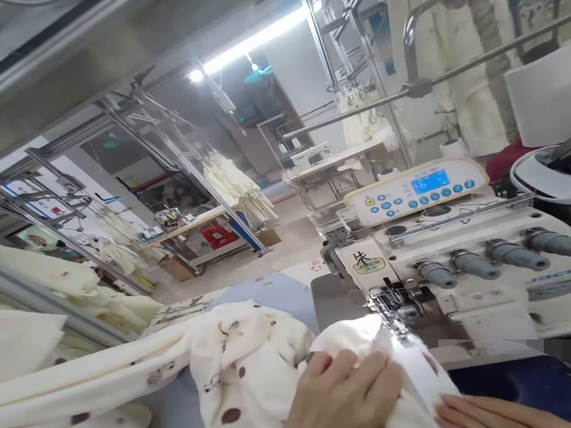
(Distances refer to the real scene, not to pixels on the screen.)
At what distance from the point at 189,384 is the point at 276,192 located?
375.9 cm

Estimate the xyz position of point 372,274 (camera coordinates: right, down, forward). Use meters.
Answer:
(0.094, 0.087, 0.252)

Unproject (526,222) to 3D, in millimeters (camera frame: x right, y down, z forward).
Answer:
(225, 12, 231)

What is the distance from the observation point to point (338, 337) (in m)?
0.251

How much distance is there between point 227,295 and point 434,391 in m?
0.617

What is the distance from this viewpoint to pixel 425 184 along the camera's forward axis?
301mm

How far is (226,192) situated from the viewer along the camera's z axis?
9.172 feet

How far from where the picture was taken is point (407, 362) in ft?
0.713

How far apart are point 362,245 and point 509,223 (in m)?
0.137

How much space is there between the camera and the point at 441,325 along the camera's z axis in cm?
26.2

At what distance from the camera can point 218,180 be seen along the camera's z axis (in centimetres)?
277.6

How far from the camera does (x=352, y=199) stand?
12.22 inches

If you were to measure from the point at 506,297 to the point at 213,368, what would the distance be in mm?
422

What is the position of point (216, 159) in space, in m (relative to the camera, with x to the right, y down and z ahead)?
(-0.763, -0.784, 2.710)

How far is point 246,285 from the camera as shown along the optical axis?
27.89 inches

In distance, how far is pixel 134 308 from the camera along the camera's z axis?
0.782 metres

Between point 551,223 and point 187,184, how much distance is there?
8.035 metres

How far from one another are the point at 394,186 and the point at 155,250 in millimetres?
3528
